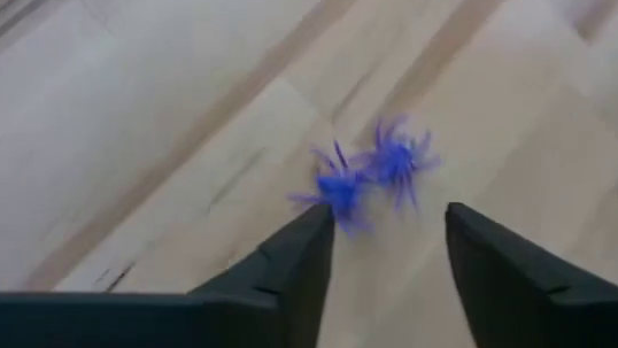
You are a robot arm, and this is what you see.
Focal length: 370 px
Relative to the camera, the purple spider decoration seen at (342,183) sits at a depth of 5 inches.
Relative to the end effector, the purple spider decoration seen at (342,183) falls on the left.
